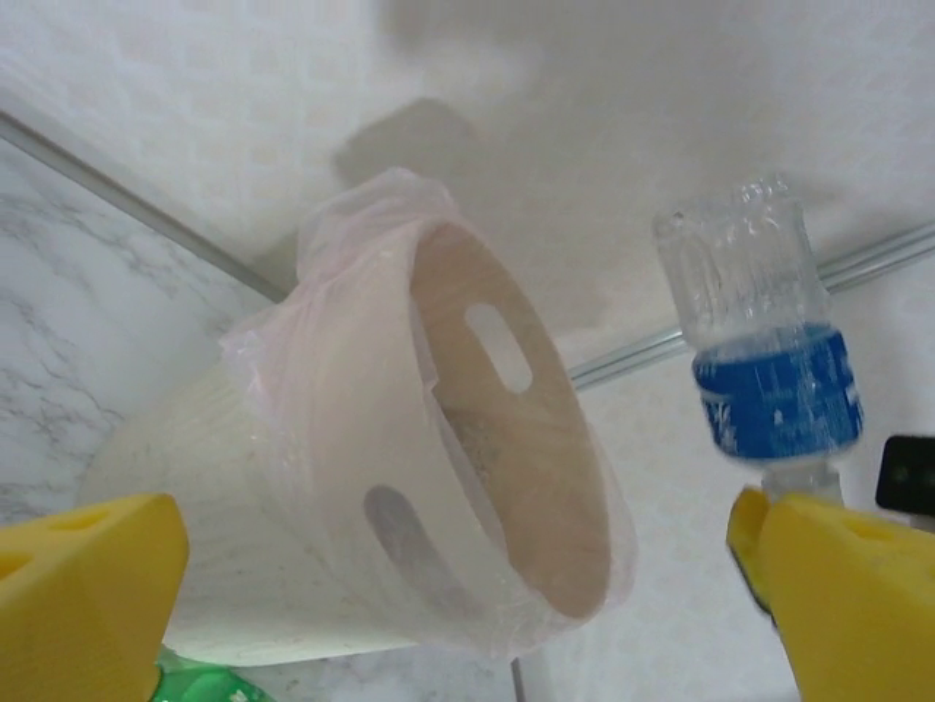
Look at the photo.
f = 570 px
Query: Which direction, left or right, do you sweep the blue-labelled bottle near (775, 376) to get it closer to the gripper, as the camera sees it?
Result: left
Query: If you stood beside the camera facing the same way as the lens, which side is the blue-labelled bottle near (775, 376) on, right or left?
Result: right
